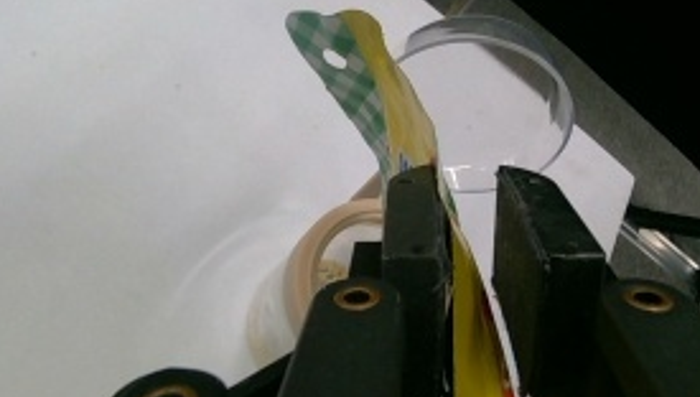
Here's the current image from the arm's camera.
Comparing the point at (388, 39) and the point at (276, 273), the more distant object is the point at (388, 39).
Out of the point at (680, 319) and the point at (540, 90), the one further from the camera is the point at (540, 90).
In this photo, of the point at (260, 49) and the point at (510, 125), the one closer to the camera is the point at (510, 125).
